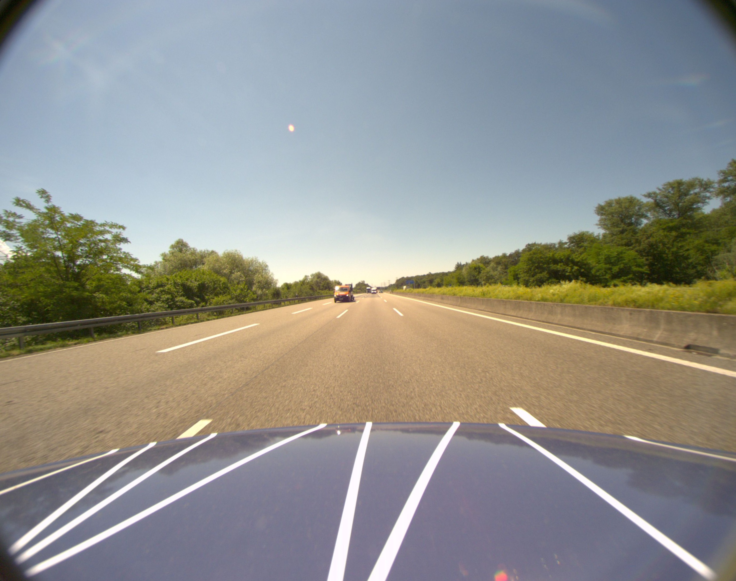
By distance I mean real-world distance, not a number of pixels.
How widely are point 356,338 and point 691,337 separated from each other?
27.0 ft

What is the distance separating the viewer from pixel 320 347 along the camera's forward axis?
25.3 ft

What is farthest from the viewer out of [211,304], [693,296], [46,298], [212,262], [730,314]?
[212,262]

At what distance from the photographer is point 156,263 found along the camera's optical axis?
43403 mm

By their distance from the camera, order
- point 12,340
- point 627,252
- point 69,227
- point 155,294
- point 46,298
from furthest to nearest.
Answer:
1. point 627,252
2. point 155,294
3. point 69,227
4. point 46,298
5. point 12,340

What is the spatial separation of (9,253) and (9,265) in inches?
116

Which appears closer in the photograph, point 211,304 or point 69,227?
point 69,227

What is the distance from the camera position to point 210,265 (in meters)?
36.5

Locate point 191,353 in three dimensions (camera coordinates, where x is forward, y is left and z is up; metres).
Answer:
(7.52, 5.19, -1.74)

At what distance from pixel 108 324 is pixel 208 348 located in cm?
573

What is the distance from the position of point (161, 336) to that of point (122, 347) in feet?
6.31

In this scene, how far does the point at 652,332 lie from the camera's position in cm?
656

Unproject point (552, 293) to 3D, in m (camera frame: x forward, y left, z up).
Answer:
(11.70, -8.27, 0.00)

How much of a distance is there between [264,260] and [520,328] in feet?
142

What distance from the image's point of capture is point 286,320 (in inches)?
608

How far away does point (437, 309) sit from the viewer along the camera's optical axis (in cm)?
1905

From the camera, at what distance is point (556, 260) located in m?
50.9

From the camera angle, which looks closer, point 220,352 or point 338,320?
point 220,352

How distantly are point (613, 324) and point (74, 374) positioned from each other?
45.9 ft

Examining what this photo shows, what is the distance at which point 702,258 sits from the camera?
55.5 m

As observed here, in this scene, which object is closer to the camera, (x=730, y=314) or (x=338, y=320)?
(x=730, y=314)

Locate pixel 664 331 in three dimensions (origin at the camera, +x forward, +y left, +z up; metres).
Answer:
(6.27, -7.15, -0.92)

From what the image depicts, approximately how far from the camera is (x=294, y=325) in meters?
13.0
